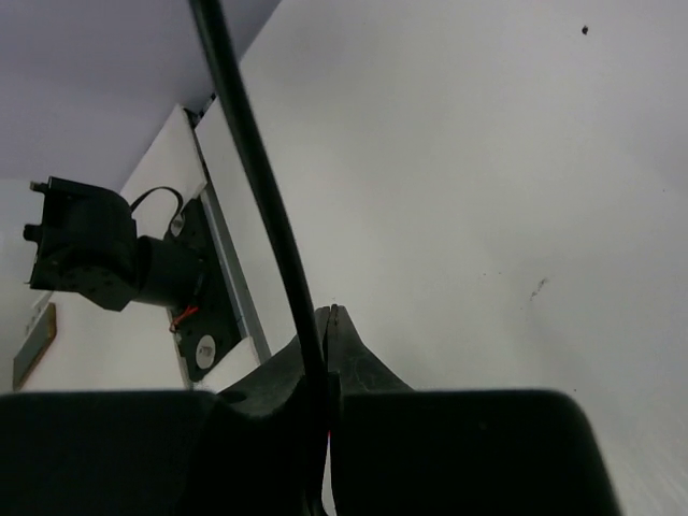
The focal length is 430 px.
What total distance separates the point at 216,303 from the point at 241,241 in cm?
6.1

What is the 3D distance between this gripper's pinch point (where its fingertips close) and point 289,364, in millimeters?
57

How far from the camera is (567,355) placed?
0.19m

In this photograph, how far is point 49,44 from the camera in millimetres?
484

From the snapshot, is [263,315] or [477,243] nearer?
[477,243]

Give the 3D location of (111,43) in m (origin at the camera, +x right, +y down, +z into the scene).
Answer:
(-0.281, -0.261, 0.503)

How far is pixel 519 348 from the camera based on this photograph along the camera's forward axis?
208mm

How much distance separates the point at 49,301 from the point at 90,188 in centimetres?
55.5

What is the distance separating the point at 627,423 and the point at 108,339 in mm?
578

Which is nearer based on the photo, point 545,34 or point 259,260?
point 545,34

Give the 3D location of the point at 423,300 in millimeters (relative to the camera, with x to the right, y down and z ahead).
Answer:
(45, 23, 252)

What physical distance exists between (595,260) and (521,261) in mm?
34

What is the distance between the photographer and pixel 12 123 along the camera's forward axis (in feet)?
1.74

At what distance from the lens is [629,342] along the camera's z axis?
0.18 metres

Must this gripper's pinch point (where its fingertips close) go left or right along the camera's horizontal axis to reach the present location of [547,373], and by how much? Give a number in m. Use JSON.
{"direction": "right", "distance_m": 0.099}

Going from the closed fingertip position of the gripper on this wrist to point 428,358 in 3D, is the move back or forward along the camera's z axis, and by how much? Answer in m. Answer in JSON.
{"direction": "forward", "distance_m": 0.091}

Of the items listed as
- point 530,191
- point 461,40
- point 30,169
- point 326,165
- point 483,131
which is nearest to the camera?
point 530,191

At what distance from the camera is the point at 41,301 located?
785mm

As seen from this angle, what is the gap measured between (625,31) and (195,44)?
490 millimetres

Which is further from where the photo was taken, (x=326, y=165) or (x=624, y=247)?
(x=326, y=165)

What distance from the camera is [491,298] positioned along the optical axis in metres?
0.22

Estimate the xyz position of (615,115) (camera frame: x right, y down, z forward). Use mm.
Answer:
(131, -71, 204)

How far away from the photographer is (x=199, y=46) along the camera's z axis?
0.54 meters

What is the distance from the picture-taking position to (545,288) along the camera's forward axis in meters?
0.21

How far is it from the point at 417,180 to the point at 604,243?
0.12 meters

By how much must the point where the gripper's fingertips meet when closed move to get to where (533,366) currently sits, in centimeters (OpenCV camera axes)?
(9.5, 3.1, 5.2)

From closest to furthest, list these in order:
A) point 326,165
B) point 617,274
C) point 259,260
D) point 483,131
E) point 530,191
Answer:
point 617,274
point 530,191
point 483,131
point 326,165
point 259,260
